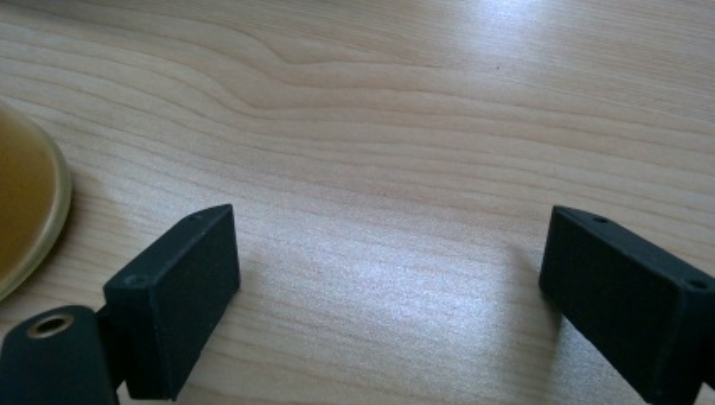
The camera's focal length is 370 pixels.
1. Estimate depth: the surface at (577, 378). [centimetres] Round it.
Estimated at 12 centimetres.
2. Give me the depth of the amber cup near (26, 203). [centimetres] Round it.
About 13 centimetres.
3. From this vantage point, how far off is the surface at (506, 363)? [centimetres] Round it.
Depth: 12 centimetres.
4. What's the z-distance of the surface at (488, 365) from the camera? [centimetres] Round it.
12 centimetres or so.
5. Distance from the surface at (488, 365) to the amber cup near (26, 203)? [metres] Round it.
I get 0.17 metres.
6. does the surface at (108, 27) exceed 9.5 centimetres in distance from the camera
Yes.
